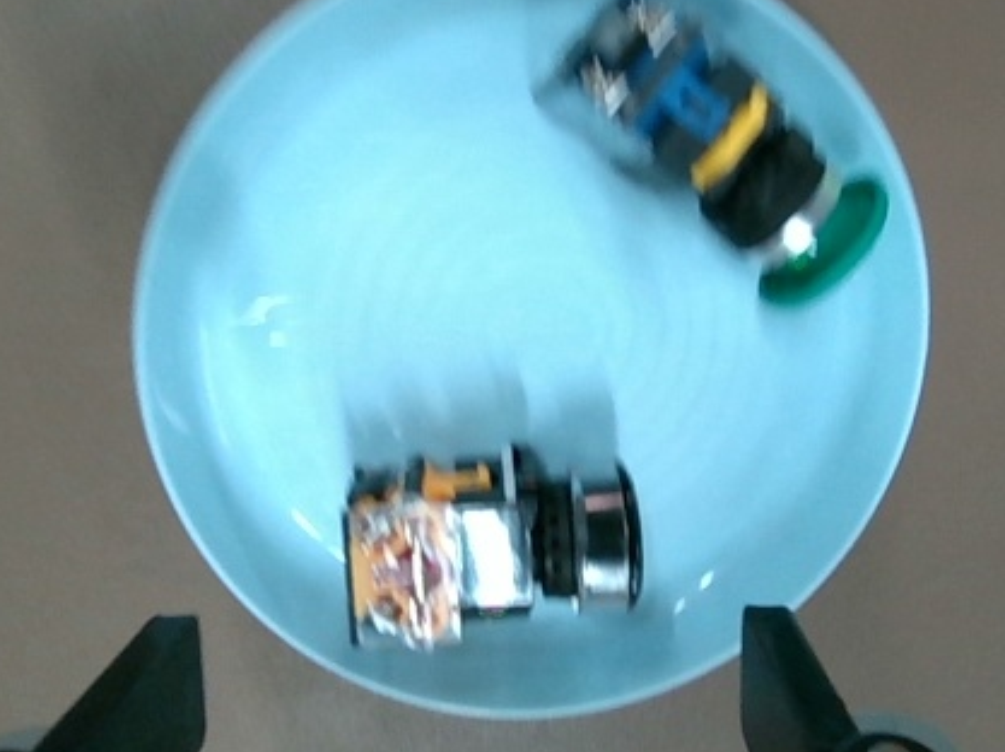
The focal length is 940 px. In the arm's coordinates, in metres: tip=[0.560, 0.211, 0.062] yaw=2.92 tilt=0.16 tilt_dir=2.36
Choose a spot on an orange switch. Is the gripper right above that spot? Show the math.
Orange switch: at (480, 550)
Going straight down, the gripper lands at: (463, 526)
Gap right in the image ≈ 0.004 m
Gap up in the image ≈ -0.005 m
Image right, in the arm's axes = (cos(yaw), sin(yaw)) = (cos(2.92), sin(2.92)) = (-0.976, 0.220)
Image up, in the arm's axes = (-sin(yaw), cos(yaw)) = (-0.220, -0.976)
Move = gap right · image right + gap up · image up = 0.004 · (-0.976, 0.220) + (-0.005) · (-0.220, -0.976) = (-0.003, 0.006) m
Goal = tip + move = (0.560, 0.211) + (-0.003, 0.006) = (0.557, 0.217) m
Length of the move = √((-0.003)² + 0.006²) = 0.007 m
Lined up (within 0.02 m)? 0.007 < 0.02, so yes
